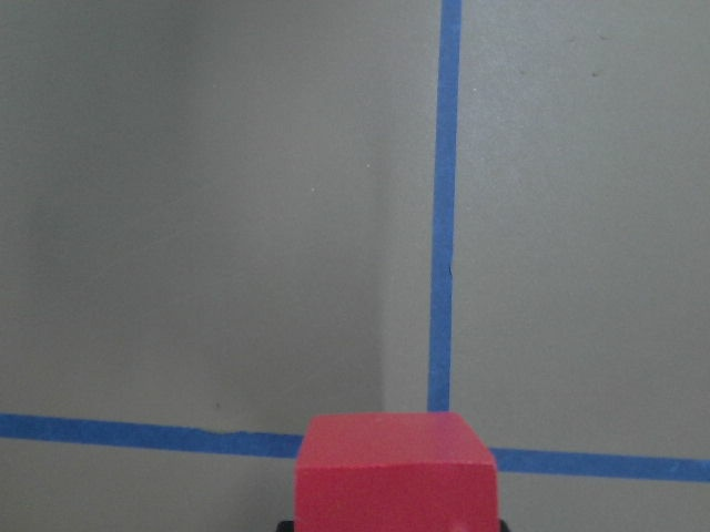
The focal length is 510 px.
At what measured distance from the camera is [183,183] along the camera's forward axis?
0.237m

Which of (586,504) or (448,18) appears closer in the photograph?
(586,504)

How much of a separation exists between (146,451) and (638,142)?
10.63 inches

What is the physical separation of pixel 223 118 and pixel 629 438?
0.238 meters

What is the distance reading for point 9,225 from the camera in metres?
0.231

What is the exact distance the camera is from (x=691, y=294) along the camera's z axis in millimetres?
244

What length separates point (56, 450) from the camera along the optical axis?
220 millimetres

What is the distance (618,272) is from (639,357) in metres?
0.041

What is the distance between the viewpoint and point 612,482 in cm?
23.1

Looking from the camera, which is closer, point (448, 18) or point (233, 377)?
point (233, 377)

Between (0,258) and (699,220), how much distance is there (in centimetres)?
32.6

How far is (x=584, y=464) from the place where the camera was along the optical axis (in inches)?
9.09

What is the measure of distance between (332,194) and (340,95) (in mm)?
49

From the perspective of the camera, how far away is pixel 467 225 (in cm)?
24.2

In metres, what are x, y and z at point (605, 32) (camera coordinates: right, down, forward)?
(0.126, -0.119, 0.258)

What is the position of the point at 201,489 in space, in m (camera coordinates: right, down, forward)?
(-0.066, 0.095, 0.221)

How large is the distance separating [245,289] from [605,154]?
0.184 m

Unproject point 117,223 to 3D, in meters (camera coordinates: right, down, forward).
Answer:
(-0.108, -0.020, 0.233)

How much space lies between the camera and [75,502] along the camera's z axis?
0.713 ft

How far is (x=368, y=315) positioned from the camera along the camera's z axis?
23.4cm
